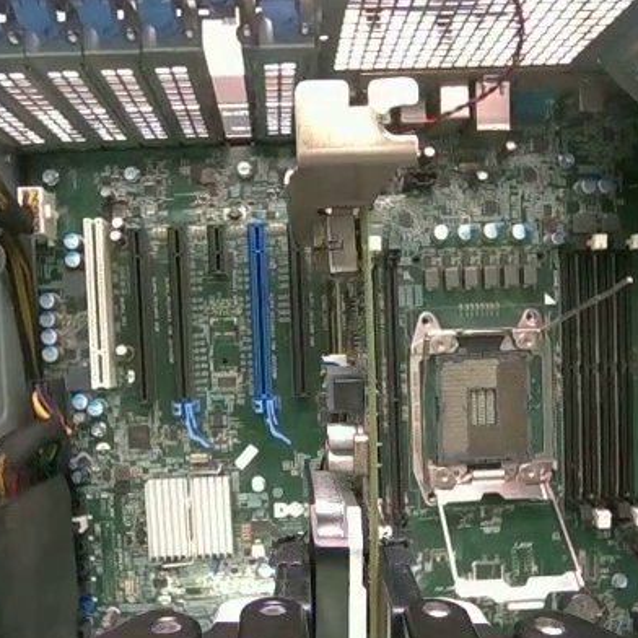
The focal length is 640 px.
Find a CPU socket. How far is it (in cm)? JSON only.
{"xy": [479, 381], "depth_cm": 33.8}
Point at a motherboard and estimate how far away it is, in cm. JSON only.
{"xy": [201, 340], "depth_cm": 33.4}
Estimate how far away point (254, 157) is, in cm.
33.3
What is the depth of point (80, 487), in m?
0.334
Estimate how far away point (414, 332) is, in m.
0.337
